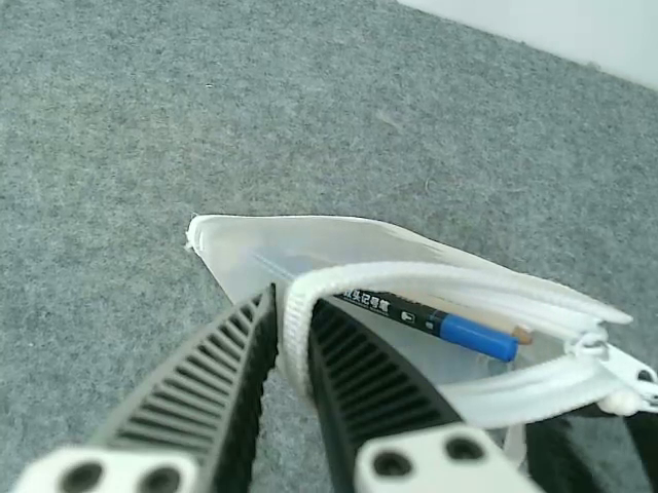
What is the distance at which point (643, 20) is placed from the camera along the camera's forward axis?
36.7 centimetres

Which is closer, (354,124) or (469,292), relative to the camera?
(469,292)

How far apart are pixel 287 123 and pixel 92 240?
15.5 cm

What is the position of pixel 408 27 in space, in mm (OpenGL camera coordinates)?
(67, 186, -390)

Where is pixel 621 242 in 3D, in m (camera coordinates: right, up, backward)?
(0.215, 0.005, -0.341)

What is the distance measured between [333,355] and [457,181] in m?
0.268

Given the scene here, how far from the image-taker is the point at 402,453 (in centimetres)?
7.3

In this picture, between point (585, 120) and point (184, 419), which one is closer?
point (184, 419)

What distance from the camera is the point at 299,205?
32.2 cm

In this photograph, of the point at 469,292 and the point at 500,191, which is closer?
the point at 469,292

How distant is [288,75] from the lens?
35.8cm

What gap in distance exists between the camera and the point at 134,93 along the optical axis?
1.091 ft

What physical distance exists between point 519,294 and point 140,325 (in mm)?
218

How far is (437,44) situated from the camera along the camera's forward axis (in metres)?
0.387

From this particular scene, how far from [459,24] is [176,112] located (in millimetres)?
248

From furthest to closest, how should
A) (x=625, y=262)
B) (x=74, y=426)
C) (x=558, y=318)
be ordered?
(x=625, y=262), (x=74, y=426), (x=558, y=318)

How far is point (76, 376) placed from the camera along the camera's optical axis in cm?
26.3

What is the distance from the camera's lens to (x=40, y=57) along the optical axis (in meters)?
0.331

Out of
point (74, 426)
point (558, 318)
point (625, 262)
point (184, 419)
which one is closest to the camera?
point (184, 419)

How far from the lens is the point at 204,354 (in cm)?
10.3

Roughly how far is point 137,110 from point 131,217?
3.25 inches

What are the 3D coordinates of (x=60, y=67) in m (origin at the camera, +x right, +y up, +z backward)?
(-0.191, 0.130, -0.331)

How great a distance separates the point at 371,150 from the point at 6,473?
11.69 inches
